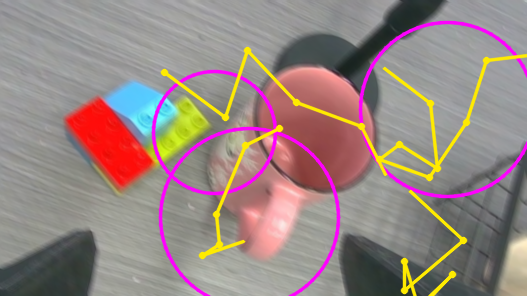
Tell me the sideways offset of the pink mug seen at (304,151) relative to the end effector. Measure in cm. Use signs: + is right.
+7.1
